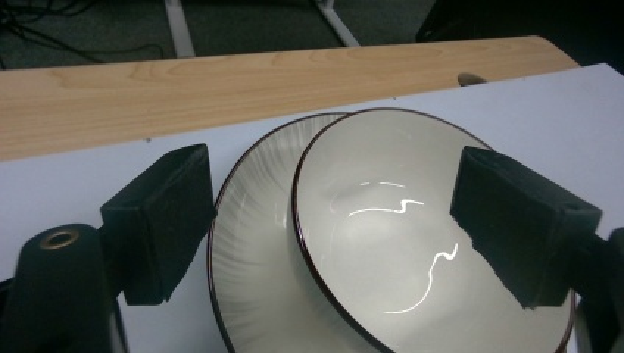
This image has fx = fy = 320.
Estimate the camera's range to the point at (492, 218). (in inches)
Roughly 3.5 in

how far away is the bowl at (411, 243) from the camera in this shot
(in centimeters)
Roughly 19.2 cm

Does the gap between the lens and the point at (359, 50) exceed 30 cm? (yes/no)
Yes

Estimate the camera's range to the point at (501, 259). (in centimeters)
Roughly 8.5 cm

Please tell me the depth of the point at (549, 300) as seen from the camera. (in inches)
Roughly 2.9 in

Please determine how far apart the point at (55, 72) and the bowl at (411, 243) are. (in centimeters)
Roughly 27.8 cm

